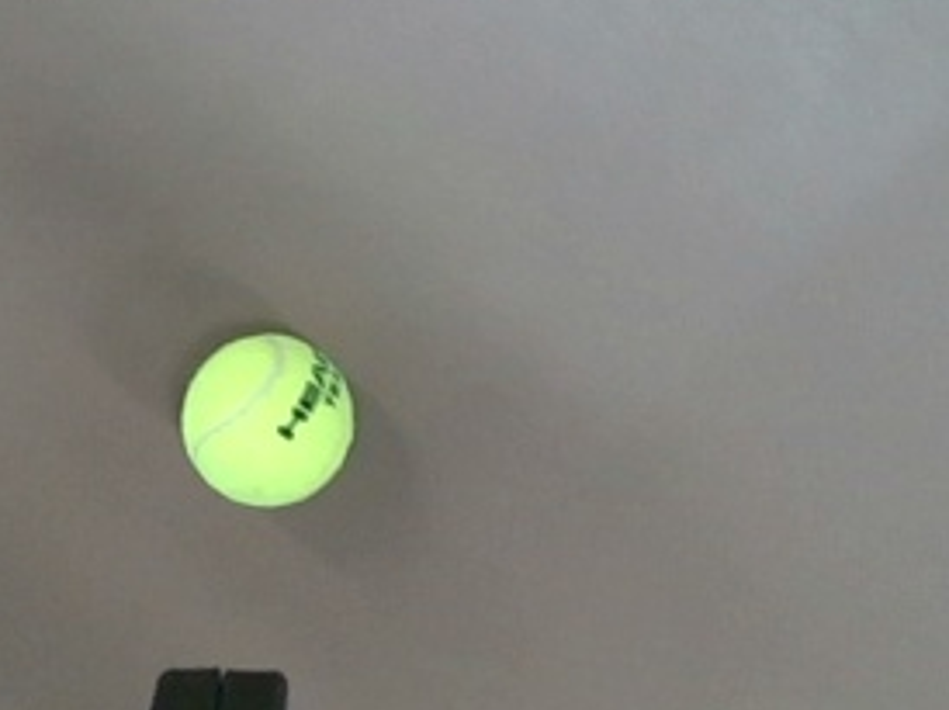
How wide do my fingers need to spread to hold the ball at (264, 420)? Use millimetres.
68 millimetres.
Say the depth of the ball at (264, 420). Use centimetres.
51.9 centimetres.
